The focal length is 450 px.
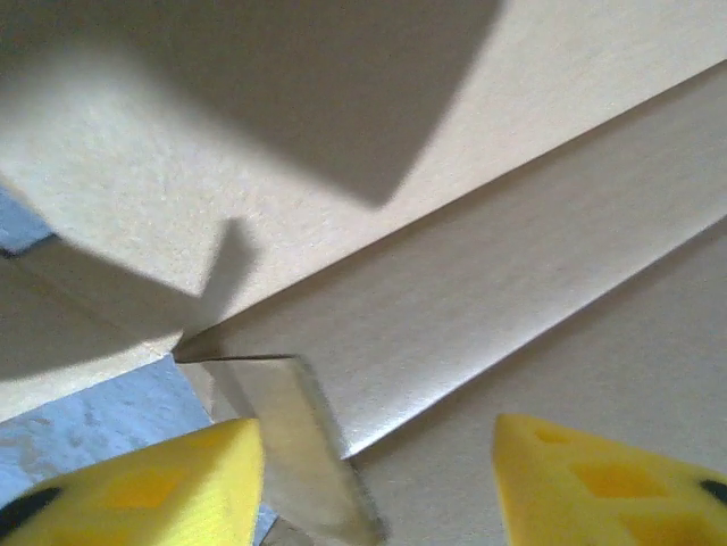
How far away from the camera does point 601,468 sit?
7.0 cm

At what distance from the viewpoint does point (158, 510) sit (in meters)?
0.06

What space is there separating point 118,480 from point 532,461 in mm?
66

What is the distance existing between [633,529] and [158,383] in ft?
0.52

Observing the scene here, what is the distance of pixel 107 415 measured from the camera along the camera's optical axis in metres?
0.17

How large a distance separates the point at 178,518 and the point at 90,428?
135 mm

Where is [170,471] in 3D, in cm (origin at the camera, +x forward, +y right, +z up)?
(7.0, -3.1, -3.1)

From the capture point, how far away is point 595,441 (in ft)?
0.25

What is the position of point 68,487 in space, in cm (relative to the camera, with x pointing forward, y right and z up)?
(6.5, -4.4, -3.1)

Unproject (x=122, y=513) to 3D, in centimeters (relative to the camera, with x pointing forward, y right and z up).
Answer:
(5.9, -3.3, -3.2)

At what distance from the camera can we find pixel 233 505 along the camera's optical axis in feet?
0.26

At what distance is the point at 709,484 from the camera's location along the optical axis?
0.203ft

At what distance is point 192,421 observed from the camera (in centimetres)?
16.7

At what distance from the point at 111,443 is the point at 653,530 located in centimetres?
17.5

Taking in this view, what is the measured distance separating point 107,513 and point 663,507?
0.07 meters

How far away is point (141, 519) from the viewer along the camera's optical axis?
0.188 ft

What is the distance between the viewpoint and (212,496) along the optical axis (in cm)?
6.9
